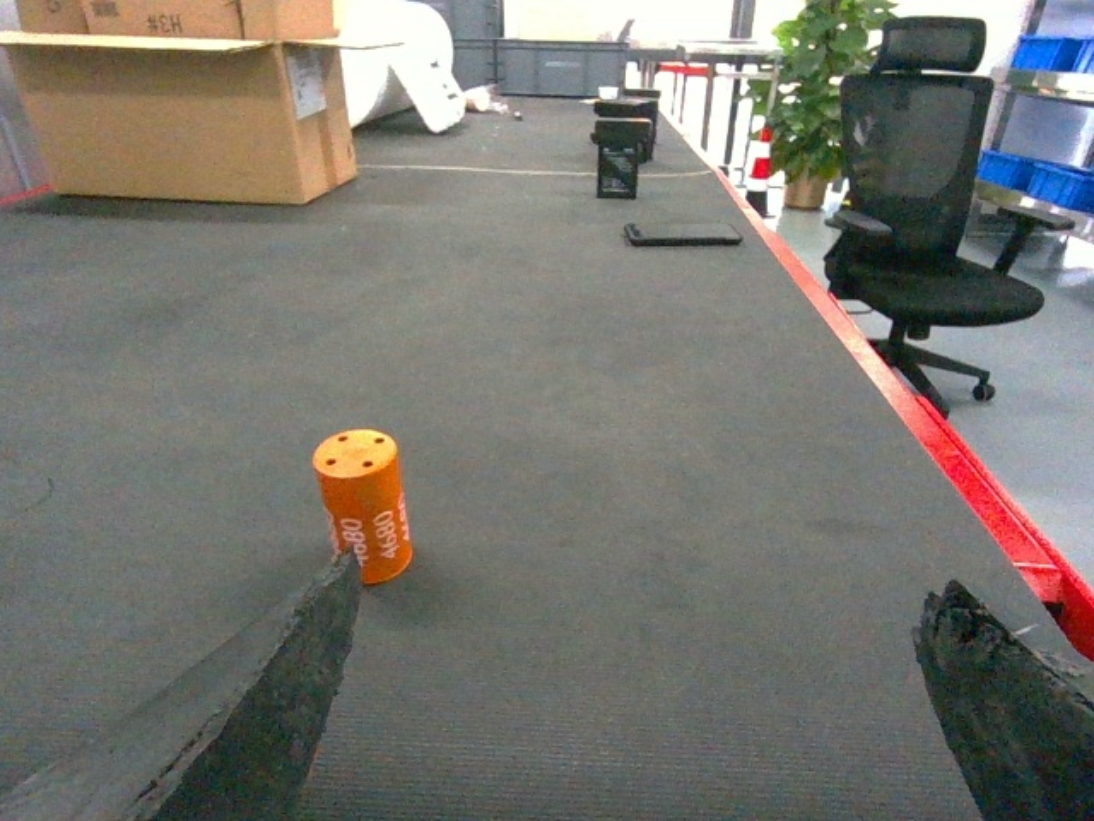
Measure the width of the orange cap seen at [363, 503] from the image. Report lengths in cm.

Around 4.0 cm

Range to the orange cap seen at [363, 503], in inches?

Around 14.6 in

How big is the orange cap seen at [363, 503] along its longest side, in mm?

Around 91 mm

